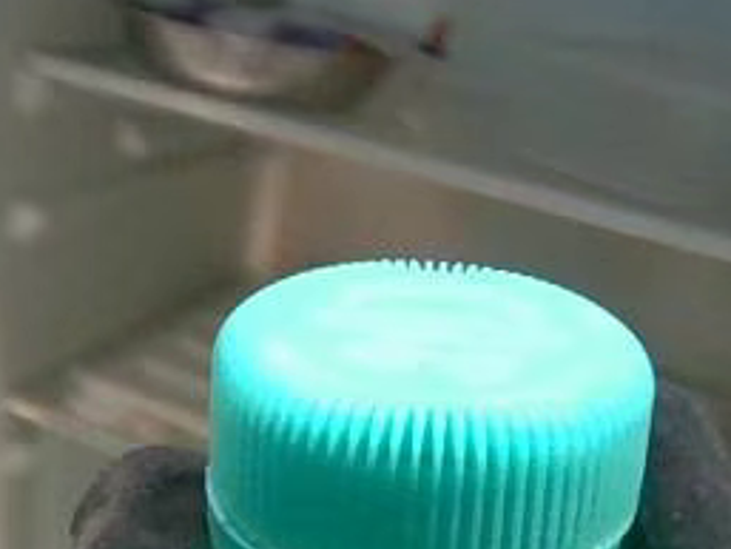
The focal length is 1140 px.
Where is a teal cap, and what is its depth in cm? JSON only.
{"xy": [428, 445], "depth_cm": 6.4}
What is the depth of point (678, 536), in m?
0.071
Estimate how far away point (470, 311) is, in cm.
7.9
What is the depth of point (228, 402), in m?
0.073
